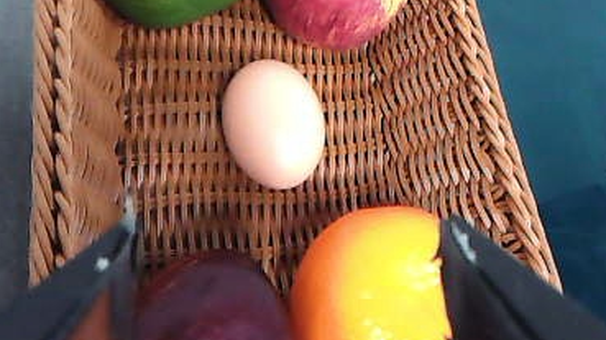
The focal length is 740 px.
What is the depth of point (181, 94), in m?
0.345
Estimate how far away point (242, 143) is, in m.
0.315
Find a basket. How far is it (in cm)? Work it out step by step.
Position in the image: (128, 96)
Endpoints: (34, 47), (487, 53)
Size in pixels = √((487 - 34)² + (53 - 47)²) = 453 px
Real size ≈ 19.7 cm
Depth = focal length · real size / size in pixels = 740 · 19.7 / 453 = 32.2 cm
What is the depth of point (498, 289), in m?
0.099
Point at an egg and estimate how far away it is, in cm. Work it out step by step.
Position in the image: (273, 127)
Endpoints: (273, 59), (273, 188)
Size in pixels = 188 - 59 = 129 px
Real size ≈ 5.7 cm
Depth = focal length · real size / size in pixels = 740 · 5.7 / 129 = 32.7 cm
